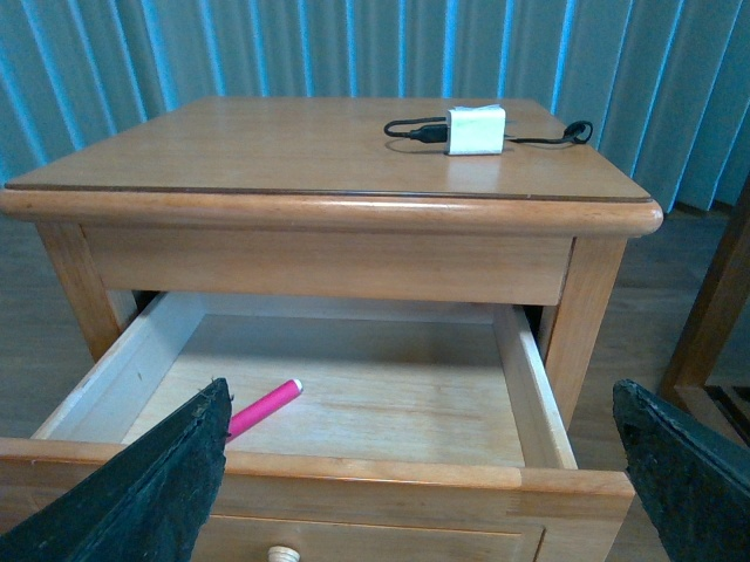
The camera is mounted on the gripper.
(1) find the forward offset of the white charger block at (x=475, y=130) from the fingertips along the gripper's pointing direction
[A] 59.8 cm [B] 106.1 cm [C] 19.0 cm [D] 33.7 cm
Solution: D
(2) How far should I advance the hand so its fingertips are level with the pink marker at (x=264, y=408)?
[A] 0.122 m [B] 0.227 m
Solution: B
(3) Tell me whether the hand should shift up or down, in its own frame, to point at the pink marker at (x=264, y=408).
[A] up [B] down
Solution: B
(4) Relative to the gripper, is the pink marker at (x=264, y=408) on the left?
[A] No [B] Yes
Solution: B
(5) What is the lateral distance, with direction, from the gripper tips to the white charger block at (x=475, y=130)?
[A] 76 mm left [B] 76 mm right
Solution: B
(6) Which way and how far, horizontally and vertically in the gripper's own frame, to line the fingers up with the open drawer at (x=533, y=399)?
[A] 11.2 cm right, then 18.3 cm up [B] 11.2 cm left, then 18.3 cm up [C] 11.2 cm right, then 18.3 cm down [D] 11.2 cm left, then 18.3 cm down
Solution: C
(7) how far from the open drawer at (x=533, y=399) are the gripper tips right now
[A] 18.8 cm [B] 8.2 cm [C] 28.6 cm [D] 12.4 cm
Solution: C
